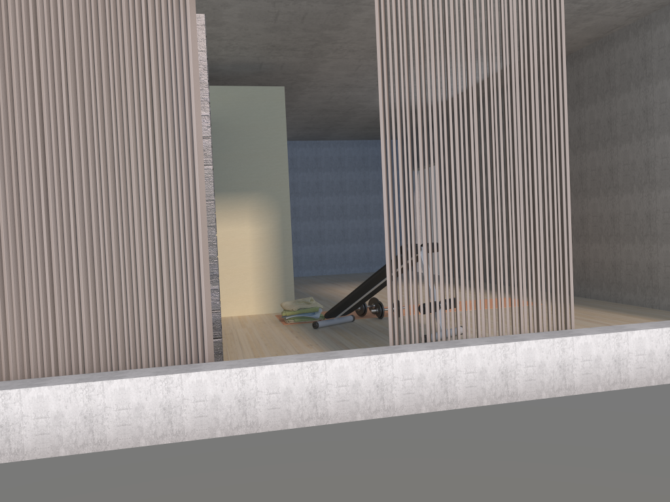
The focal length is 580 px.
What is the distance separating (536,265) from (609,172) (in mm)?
3404

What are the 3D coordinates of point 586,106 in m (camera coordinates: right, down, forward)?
(2.75, -1.58, 6.35)

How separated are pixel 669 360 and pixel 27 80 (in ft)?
11.7

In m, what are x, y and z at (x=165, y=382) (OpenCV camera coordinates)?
(-0.76, 0.59, 2.61)

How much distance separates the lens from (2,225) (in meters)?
2.64

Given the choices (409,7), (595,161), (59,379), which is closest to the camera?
(59,379)

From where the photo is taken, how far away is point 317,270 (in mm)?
11926

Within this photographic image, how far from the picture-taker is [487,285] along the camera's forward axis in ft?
10.4

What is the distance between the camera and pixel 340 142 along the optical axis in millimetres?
11978

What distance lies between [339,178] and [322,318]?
6.64 m

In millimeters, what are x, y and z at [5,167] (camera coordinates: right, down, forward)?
(-1497, -382, 2636)

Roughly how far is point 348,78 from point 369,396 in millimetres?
5215

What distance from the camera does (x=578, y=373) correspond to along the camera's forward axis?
307cm

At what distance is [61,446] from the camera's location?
2.52m

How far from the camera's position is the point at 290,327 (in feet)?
17.8

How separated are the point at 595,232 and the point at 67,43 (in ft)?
18.1

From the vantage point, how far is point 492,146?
3.18m

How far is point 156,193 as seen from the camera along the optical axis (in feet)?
9.18

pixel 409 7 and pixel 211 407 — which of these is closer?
pixel 211 407

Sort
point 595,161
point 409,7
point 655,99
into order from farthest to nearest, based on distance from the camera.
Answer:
point 595,161 → point 655,99 → point 409,7

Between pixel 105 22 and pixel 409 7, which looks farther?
pixel 409 7

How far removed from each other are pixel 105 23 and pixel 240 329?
129 inches

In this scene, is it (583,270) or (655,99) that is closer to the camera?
(655,99)
